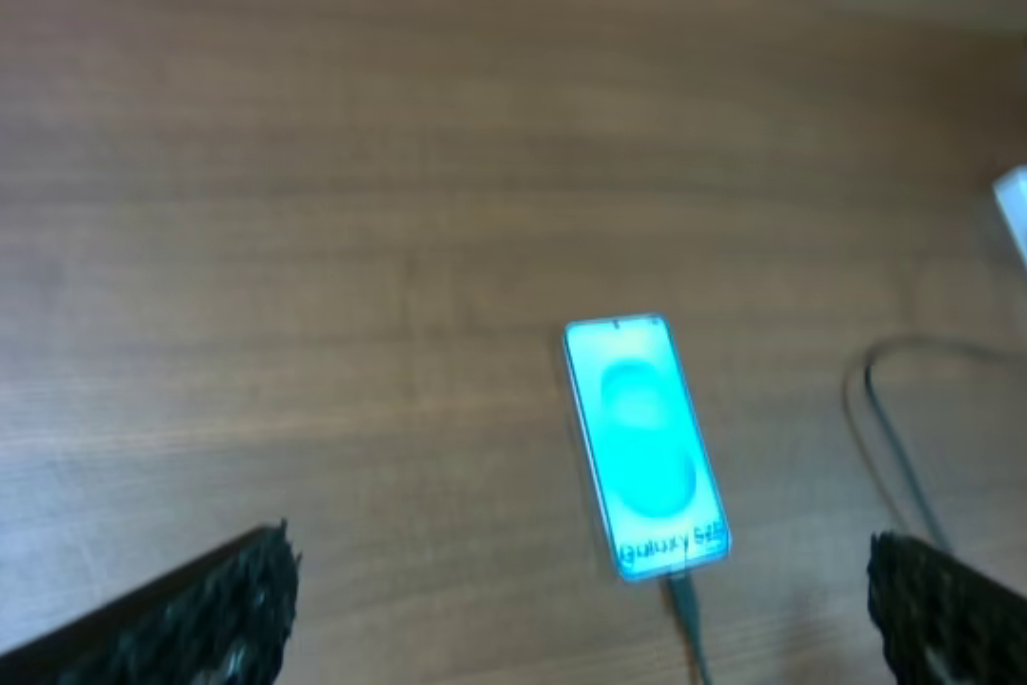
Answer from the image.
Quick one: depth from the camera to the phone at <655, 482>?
approx. 0.348 meters
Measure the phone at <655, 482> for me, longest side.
approx. 0.149 meters
